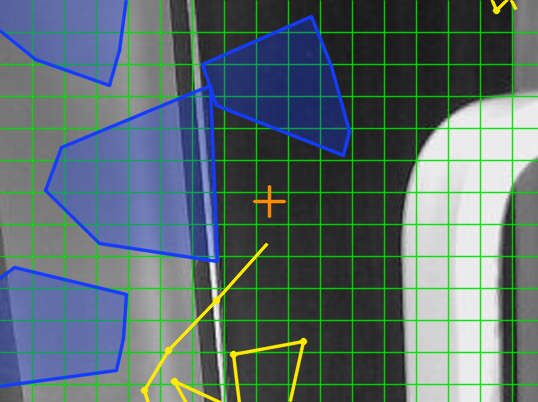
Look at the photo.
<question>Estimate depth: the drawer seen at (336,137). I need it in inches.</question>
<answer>8.2</answer>
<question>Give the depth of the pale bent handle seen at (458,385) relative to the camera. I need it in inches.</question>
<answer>5.0</answer>
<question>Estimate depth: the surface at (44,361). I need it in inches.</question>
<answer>10.2</answer>
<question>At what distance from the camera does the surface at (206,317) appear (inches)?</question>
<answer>11.0</answer>
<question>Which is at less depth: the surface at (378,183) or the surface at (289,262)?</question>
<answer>surface at (378,183)</answer>
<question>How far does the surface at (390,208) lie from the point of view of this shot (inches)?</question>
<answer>7.7</answer>
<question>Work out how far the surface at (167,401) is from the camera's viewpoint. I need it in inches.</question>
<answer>11.2</answer>
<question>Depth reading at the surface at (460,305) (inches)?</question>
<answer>4.9</answer>
